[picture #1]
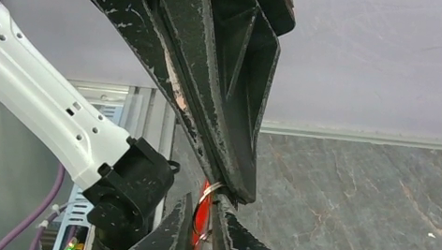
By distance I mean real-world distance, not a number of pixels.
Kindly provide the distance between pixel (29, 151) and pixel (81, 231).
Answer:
166 mm.
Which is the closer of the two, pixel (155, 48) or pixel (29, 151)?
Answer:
Pixel (155, 48).
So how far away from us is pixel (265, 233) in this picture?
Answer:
536 mm.
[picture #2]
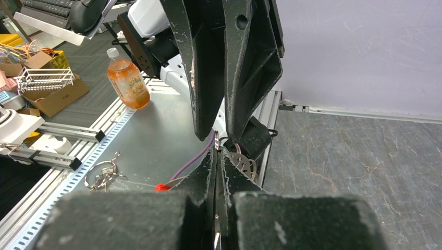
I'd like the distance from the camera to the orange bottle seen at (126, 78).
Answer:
679 mm.
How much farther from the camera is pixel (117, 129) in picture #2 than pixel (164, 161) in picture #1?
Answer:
274 mm.
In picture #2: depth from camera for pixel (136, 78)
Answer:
697 mm.
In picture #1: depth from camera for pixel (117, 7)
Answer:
144 mm.
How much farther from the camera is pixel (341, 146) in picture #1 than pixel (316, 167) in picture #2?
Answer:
171 mm.
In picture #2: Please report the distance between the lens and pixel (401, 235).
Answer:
398 mm.
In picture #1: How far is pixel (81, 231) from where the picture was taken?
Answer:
496 mm.
